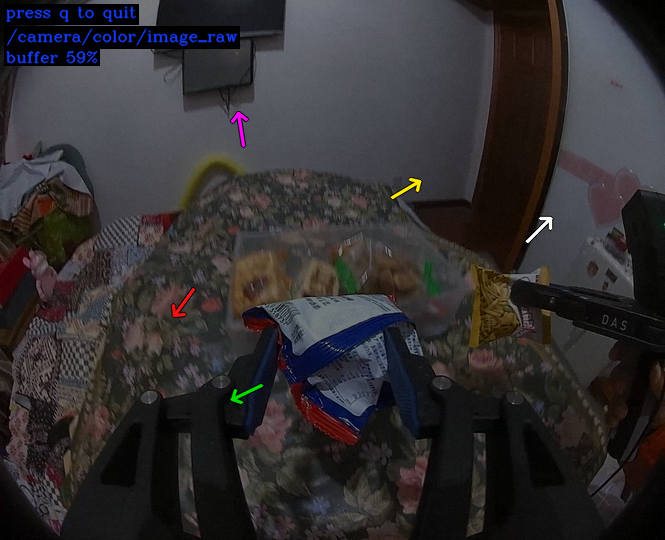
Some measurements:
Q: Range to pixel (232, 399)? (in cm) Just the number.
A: 7.0
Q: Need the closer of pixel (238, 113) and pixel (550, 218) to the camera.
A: pixel (550, 218)
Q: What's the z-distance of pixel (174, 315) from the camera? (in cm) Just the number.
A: 27.8
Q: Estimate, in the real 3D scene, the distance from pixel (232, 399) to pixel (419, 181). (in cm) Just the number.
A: 209.1
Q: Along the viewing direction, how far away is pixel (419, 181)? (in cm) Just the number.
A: 189.0
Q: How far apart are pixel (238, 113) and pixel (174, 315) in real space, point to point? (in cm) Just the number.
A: 134.0
